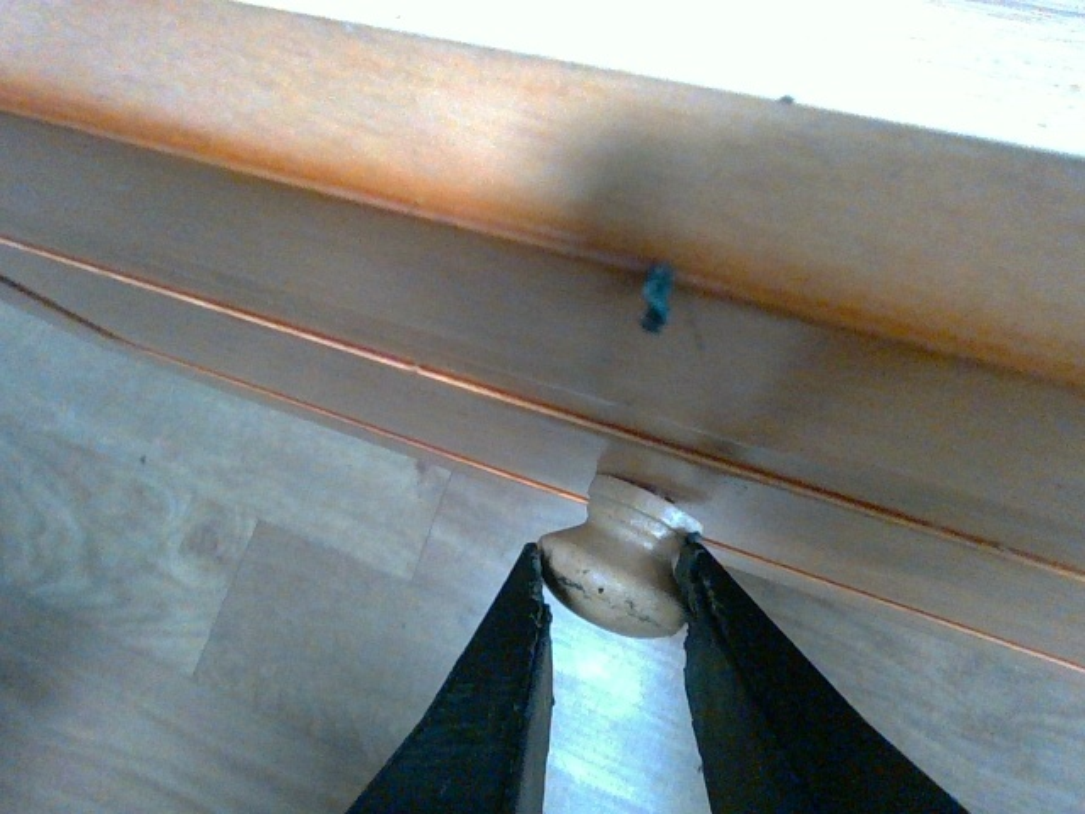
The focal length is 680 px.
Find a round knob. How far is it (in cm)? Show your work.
Pixel: (617, 540)
Opposite edges: (594, 622), (651, 492)
Apparent size = sqrt((651 - 594)**2 + (622 - 492)**2) = 142 px
True size ~ 2.0 cm
Depth = focal length * true size / apparent size = 680 * 2.0 / 142 = 9.6 cm
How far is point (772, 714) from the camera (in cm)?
6.8
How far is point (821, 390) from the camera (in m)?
0.062
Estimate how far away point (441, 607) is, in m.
0.423
